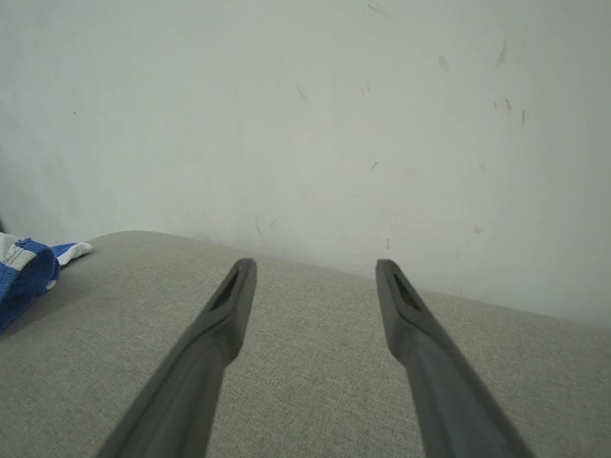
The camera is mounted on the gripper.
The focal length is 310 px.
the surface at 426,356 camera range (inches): 2.7
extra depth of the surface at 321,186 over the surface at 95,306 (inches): 5.2
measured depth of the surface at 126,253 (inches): 19.0
